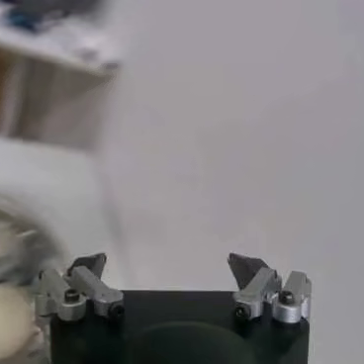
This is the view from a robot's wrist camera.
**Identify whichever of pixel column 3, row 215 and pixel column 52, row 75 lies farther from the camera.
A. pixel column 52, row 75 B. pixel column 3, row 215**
A.

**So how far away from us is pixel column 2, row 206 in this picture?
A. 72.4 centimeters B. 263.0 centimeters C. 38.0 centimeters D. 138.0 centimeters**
C.

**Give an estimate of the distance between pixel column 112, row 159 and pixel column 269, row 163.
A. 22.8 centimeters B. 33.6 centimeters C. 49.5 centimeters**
C.

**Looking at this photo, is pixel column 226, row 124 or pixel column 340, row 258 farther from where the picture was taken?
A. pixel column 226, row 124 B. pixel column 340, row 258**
A.

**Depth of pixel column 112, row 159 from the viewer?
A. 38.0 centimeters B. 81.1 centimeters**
B.

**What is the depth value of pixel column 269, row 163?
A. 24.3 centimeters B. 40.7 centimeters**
B.

